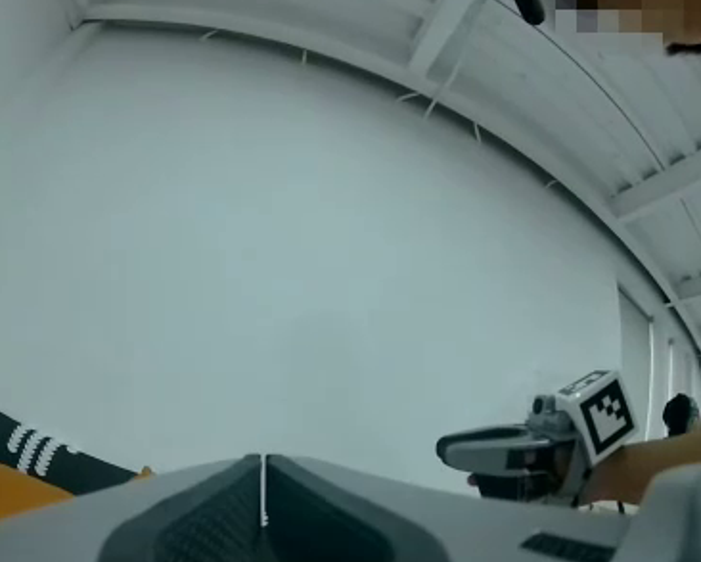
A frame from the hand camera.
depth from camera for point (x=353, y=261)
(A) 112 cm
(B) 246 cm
A
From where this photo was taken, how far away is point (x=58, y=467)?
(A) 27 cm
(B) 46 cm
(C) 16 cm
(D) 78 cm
B
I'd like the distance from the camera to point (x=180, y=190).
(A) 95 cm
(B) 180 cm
A
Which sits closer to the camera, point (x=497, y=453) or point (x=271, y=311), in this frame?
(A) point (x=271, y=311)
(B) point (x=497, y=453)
B
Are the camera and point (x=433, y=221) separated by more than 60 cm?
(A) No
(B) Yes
B
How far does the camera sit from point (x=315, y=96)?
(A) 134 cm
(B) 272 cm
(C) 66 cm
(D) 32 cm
A
